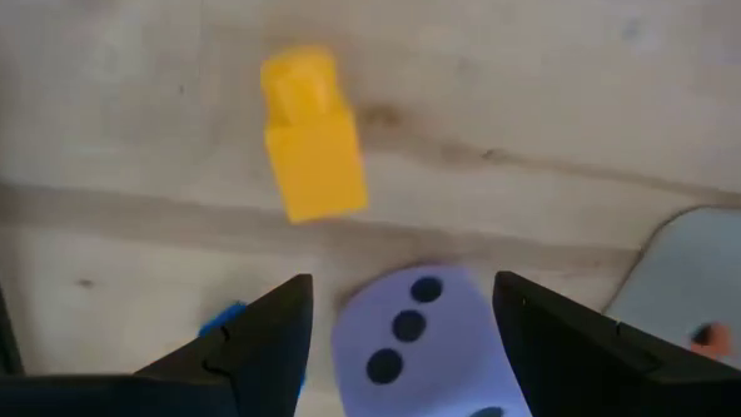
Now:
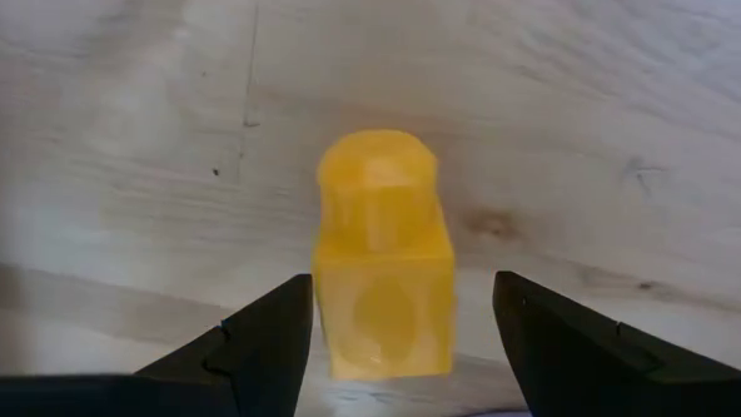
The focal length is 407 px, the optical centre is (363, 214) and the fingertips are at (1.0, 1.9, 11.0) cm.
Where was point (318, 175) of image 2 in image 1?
[260, 81]
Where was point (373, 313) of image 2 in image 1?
[308, 167]
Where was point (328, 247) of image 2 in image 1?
[274, 125]
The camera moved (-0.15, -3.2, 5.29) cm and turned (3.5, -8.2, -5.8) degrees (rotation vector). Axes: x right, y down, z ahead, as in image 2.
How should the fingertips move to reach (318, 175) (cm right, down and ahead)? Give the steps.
In image 1: (260, 81)
Lens distortion: small
Corrected for the turn = (260, 81) rotated by (-3.5, 8.2, 5.8) degrees = (333, 104)
Shift in y = 104 - 175 = -71 px
Pixels from centre = 104 - 214 = -110 px
Depth = (focal length * move down - pixels from centre * move ahead) / shift = (407 * (-3.2) - (-110) * 5.29) / (-71) = (-1302.4 - (-581.9)) / (-71) = -720.5 / (-71) = 10.1 cm
Right of the camera = (x - centre x) * depth / focal length = (318 - 363) * 10.1 / 407 = -1.1 cm
Down from the camera = (y - centre y) * depth / focal length = (175 - 214) * 10.1 / 407 = -1.0 cm
Offset = (right, down, depth) - fingertips = (-1.1, -1.0, 10.1) - (1.0, 1.9, 11.0) = (-2.1, -2.9, -0.9) cm
Between the fingers? no
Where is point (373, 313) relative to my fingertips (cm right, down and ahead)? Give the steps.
In image 1: (308, 167)
Lens distortion: small
Corrected for the turn = (308, 167) rotated by (-3.5, 8.2, 5.8) degrees = (370, 190)
Shift in y = 190 - 313 = -123 px
Pixels from centre = 190 - 214 = -24 px
Depth = (focal length * move down - pixels from centre * move ahead) / shift = (407 * (-3.2) - (-24) * 5.29) / (-123) = (-1302.4 - (-126.96)) / (-123) = -1175.44 / (-123) = 9.6 cm
Right of the camera = (x - centre x) * depth / focal length = (373 - 363) * 9.6 / 407 = 0.2 cm
Down from the camera = (y - centre y) * depth / focal length = (313 - 214) * 9.6 / 407 = 2.3 cm
Offset = (right, down, depth) - fingertips = (0.2, 2.3, 9.6) - (1.0, 1.9, 11.0) = (-0.8, 0.4, -1.4) cm
Between the fingers? yes
